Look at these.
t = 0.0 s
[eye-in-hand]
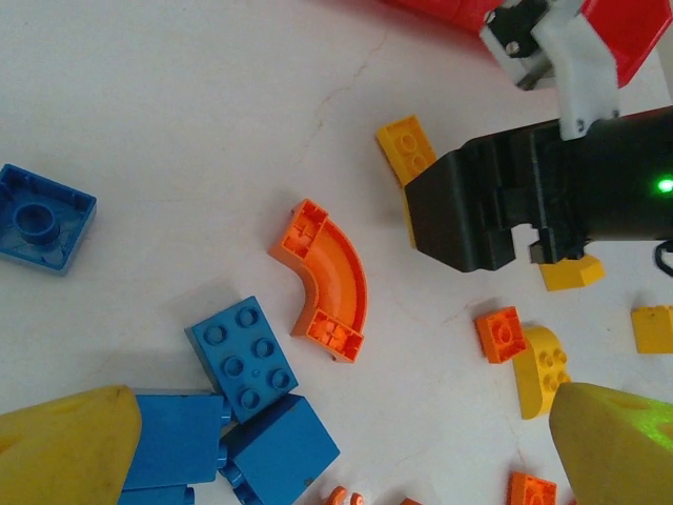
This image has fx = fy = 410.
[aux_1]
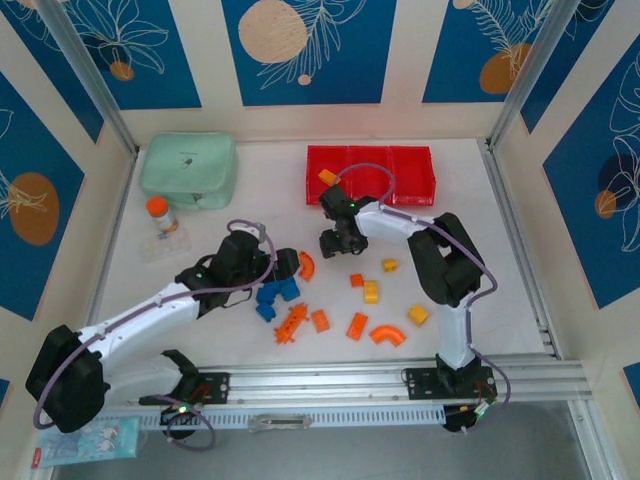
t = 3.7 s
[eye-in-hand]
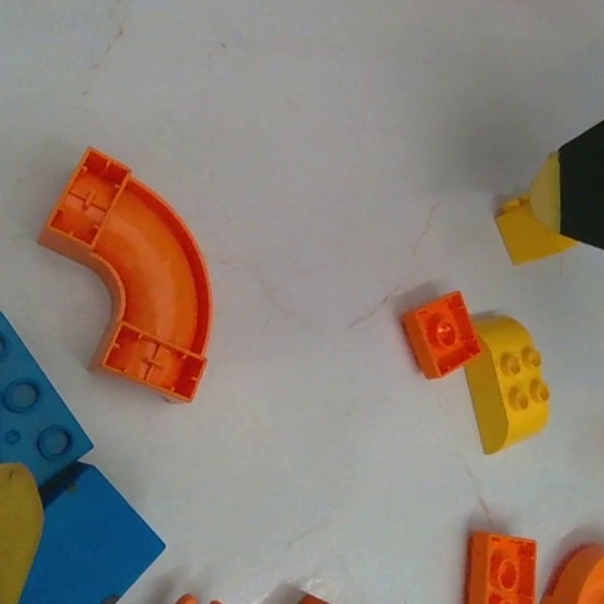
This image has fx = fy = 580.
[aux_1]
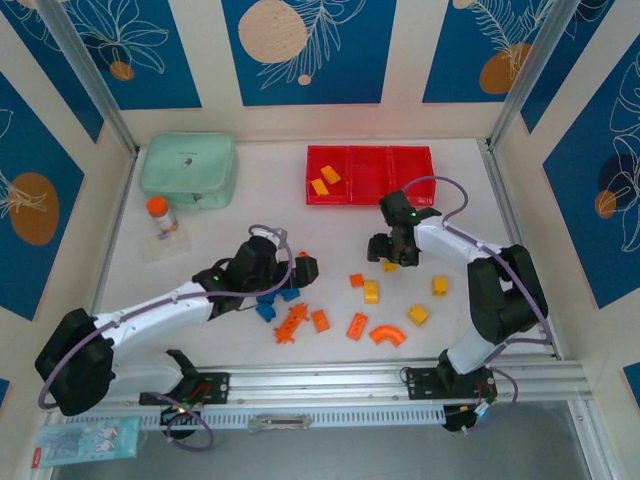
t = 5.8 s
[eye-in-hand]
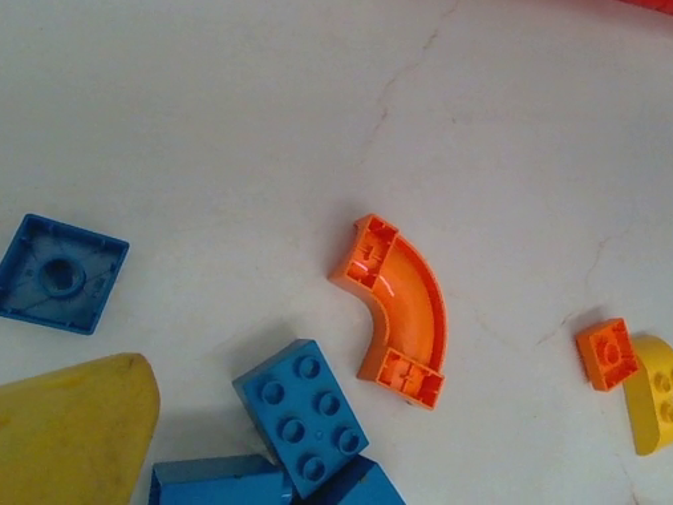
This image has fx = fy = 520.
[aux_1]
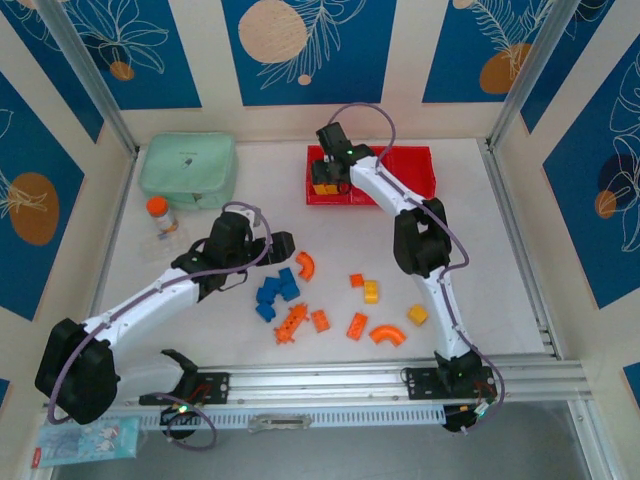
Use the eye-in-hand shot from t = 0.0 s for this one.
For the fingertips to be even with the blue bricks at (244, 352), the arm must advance 0.078 meters.
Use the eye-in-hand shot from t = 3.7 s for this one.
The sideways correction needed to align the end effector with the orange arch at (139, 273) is 0.061 meters to the left.
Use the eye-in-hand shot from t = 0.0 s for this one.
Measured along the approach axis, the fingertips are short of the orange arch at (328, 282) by 0.126 meters.
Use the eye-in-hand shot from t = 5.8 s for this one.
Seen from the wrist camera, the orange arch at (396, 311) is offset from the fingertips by 0.007 meters to the left.
